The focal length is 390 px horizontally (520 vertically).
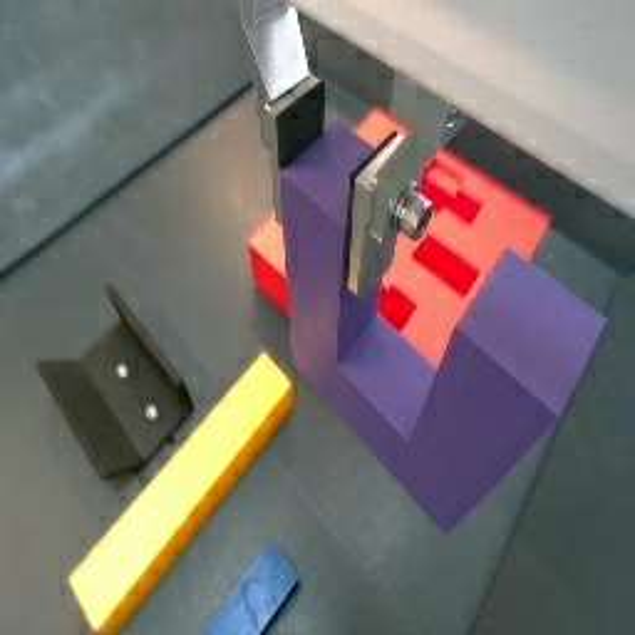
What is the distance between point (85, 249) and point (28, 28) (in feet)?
0.674

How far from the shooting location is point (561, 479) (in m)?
0.326

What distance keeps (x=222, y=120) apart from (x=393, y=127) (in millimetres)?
258

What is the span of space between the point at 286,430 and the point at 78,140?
38.8 cm

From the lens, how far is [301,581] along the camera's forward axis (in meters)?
0.315

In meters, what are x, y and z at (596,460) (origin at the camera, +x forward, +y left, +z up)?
(0.318, -0.238, -0.089)

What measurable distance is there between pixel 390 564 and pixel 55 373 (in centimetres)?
33.1

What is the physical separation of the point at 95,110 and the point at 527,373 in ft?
1.842

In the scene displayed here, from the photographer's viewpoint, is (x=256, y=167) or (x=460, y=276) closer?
(x=460, y=276)

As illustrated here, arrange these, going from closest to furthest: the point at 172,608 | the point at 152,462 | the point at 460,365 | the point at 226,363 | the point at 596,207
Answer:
the point at 460,365
the point at 172,608
the point at 152,462
the point at 226,363
the point at 596,207

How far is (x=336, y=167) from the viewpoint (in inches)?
5.31

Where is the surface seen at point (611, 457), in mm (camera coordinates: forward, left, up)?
(311, -245, -86)

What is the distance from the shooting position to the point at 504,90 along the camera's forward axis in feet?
0.206

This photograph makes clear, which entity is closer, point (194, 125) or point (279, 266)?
point (279, 266)

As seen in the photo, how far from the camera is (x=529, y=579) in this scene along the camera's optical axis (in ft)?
0.958

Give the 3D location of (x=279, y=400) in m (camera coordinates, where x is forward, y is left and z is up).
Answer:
(0.345, 0.028, -0.056)

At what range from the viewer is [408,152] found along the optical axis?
0.355 ft

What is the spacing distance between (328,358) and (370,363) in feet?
0.064

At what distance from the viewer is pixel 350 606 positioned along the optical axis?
30.7 cm

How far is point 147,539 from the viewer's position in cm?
29.5

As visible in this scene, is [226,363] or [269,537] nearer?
[269,537]

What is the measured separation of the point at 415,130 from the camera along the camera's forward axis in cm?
10.6

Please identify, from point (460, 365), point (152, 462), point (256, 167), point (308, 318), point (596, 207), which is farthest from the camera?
point (256, 167)
